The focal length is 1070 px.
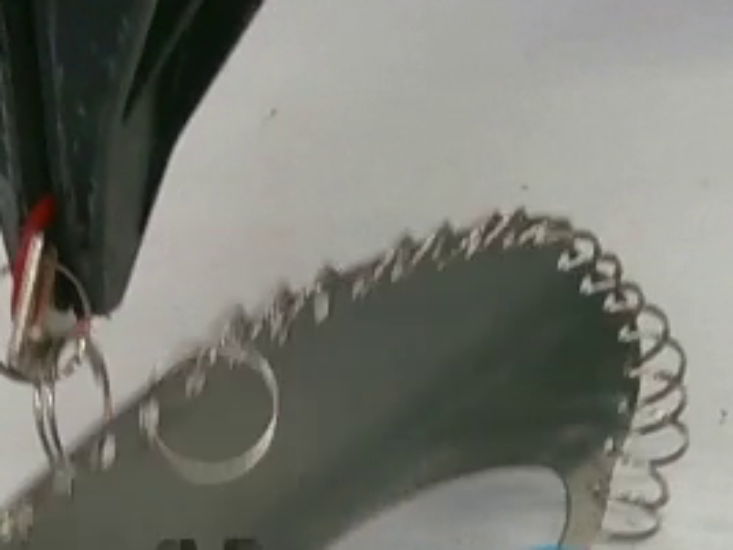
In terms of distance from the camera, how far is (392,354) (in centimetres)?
20.0

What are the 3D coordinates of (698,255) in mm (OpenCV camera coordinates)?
(96, -4, 331)

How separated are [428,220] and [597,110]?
69 millimetres

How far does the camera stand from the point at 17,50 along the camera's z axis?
0.424 feet

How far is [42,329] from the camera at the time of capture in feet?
0.494

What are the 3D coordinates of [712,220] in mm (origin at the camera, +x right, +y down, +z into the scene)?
(102, -15, 339)

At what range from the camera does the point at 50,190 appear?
0.478 ft

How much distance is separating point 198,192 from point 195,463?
9.39 inches

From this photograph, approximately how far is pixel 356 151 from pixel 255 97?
0.059m

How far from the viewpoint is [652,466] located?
0.940 ft

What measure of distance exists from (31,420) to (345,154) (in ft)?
0.480

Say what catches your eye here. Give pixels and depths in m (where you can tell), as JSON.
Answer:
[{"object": "large grey coil-edged metal keyring", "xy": [428, 384]}, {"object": "white bench", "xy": [564, 42], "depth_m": 0.408}]

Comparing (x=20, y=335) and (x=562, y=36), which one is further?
(x=562, y=36)

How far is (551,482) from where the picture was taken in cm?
28.9

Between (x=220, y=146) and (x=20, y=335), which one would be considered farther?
(x=220, y=146)

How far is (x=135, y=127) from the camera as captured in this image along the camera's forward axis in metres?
0.149

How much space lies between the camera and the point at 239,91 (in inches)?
17.09
